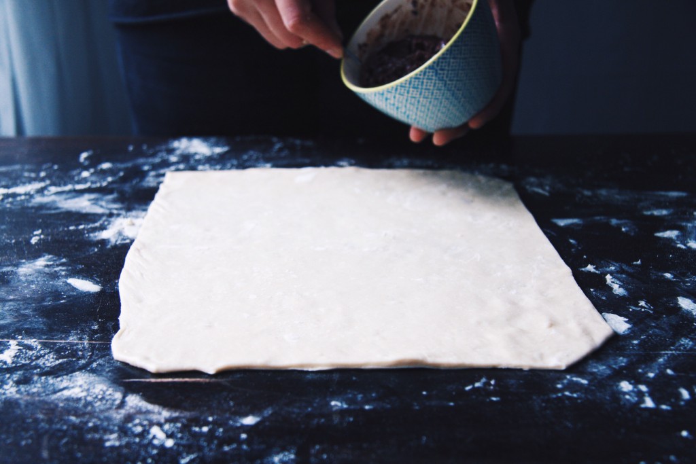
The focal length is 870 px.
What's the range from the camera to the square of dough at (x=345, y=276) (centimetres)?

66

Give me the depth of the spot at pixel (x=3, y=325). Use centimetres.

62

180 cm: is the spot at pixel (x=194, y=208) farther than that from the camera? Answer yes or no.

no

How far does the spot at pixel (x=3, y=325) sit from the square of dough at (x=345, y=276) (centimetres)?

25

